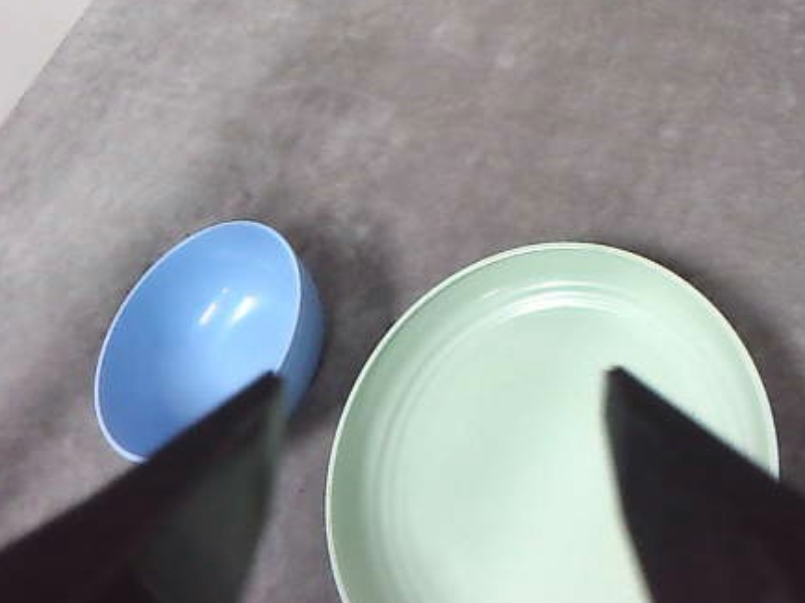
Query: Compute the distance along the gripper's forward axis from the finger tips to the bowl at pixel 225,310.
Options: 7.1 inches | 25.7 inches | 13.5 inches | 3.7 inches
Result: 13.5 inches
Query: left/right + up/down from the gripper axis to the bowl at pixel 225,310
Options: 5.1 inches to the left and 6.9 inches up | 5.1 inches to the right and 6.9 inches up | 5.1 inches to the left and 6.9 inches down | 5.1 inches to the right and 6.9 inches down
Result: 5.1 inches to the left and 6.9 inches down
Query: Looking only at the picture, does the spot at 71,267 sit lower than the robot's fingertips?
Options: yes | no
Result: no
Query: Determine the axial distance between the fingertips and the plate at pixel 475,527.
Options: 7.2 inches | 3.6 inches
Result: 7.2 inches
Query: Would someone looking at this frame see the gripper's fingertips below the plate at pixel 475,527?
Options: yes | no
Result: no
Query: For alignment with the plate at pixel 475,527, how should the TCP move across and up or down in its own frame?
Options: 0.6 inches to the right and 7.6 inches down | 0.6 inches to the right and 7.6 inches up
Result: 0.6 inches to the right and 7.6 inches down
